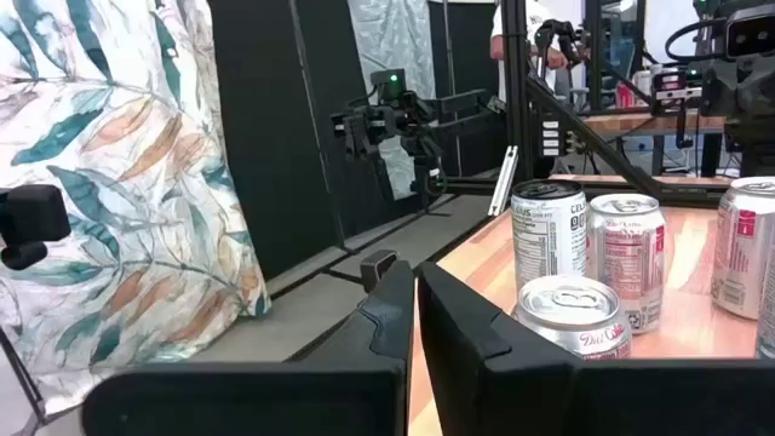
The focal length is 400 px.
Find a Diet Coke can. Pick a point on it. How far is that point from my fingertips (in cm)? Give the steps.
Where the fingertips would meet: pixel (423, 280), depth ≈ 10.9 cm
Diet Coke can: pixel (746, 207), depth ≈ 33.3 cm
Forward = object depth − fingertip depth = 33.3 − 10.9 = 22.4 cm
Right of the fingertips ≈ 29.9 cm
Down from the fingertips ≈ -2.3 cm
Straight-line distance = √(forward² + right² + down²) = √(22.4² + 29.9² + (-2.3)²) = 37.4 cm
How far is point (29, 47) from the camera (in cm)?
115.9
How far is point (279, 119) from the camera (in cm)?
206.1
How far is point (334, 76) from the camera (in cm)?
233.3
